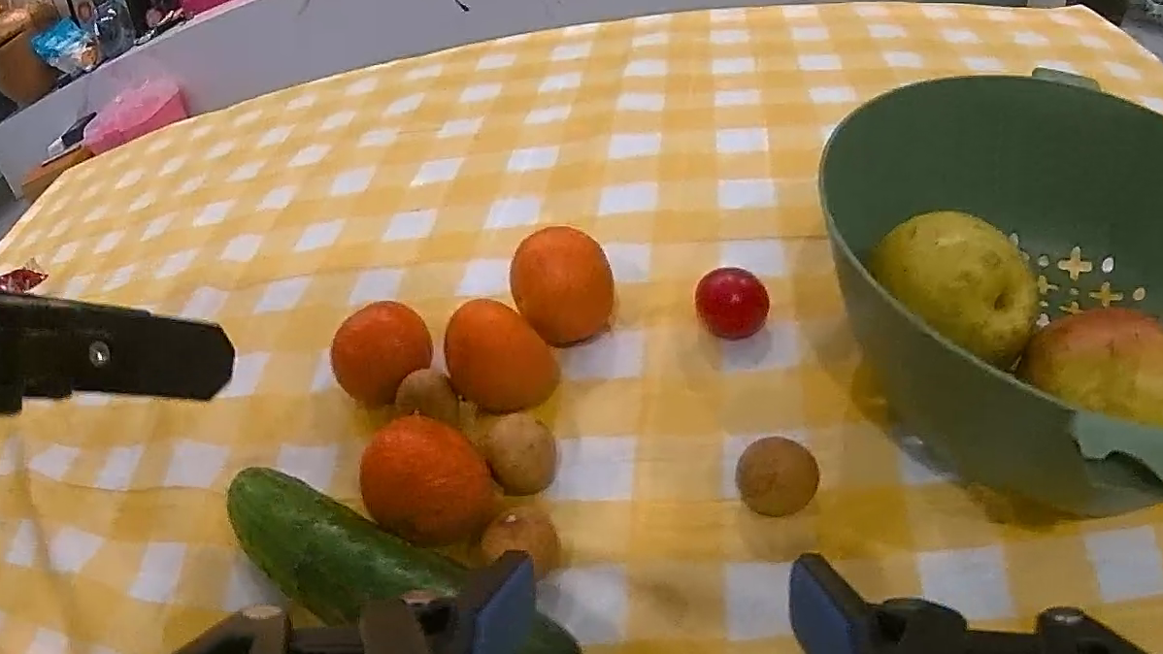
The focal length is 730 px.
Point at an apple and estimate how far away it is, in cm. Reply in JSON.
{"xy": [1113, 369], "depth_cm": 19.7}
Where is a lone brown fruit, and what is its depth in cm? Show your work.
Pixel: (778, 477)
Endpoints: (735, 476), (820, 476)
Apparent size = 820 - 735 = 85 px
True size: about 2.8 cm
Depth = focal length * true size / apparent size = 730 * 2.8 / 85 = 24.0 cm
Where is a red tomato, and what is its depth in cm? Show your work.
Pixel: (731, 303)
Endpoints: (694, 304), (770, 304)
Apparent size = 770 - 694 = 76 px
True size: about 3.1 cm
Depth = focal length * true size / apparent size = 730 * 3.1 / 76 = 29.8 cm
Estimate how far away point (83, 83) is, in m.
1.604
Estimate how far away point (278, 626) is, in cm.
8.1
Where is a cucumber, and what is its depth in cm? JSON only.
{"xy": [336, 548], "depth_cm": 21.1}
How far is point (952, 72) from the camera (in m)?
0.451
